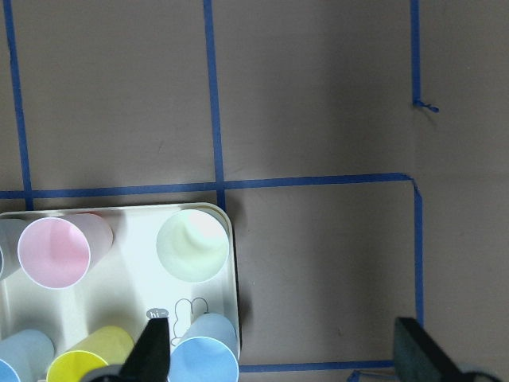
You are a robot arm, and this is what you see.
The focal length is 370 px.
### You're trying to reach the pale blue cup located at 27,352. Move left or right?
left

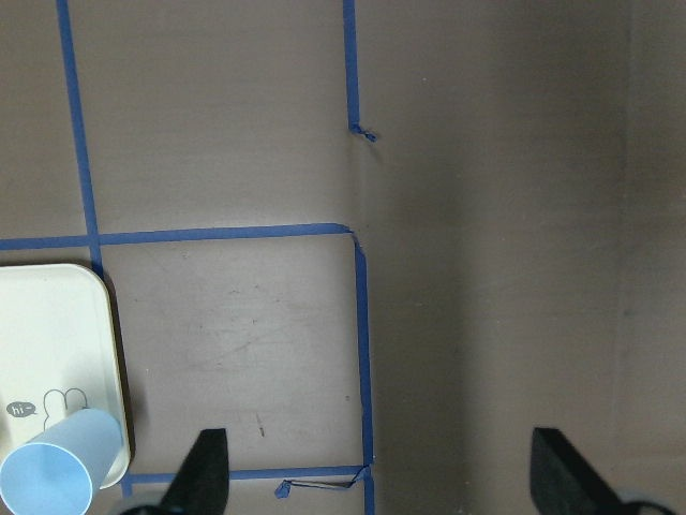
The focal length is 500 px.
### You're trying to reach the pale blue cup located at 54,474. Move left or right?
left

